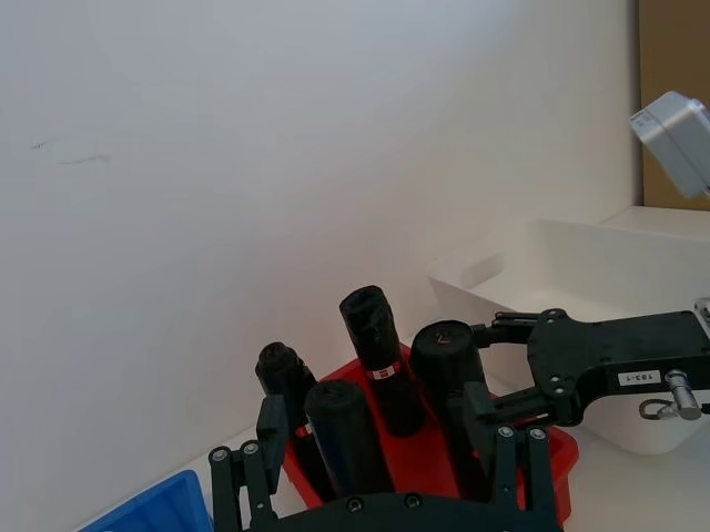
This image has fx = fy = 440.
distance from the surface at (277, 120) to the surface at (318, 172)?
It comes to 7.6cm.
Compute the norm of the vector from the surface at (7, 218) to the surface at (466, 196).
I'd say 54.3cm.
how far away is the surface at (277, 120) from the camera in this shot
Somewhere near 49.2cm.
Tell me the distance from the camera to the surface at (504, 335).
About 32.7cm from the camera.
Determine whether the surface at (466, 196) is located at a distance greater than 30cm from the camera.
Yes
Please determine how far apart the surface at (598, 327) and the surface at (504, 335) are.
Just about 6.9cm.
Tell me the distance from the camera to the surface at (318, 172).
The camera is 52.6cm from the surface at (318, 172).
Looking at this photo, what's the depth of the surface at (598, 327)?
Close to 27.4cm.
